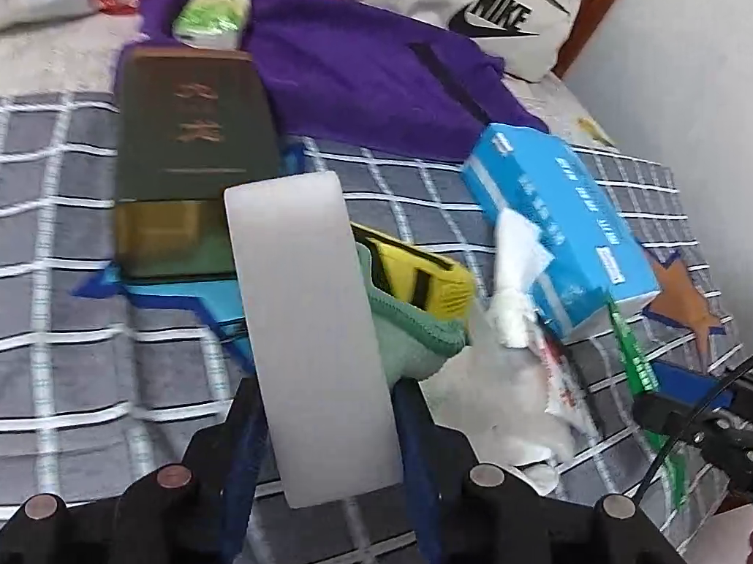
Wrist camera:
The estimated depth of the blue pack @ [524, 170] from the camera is 0.28 m.
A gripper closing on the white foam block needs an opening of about 0.03 m.
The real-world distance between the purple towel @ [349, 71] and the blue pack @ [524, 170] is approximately 0.18 m.
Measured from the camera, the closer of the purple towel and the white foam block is the white foam block.
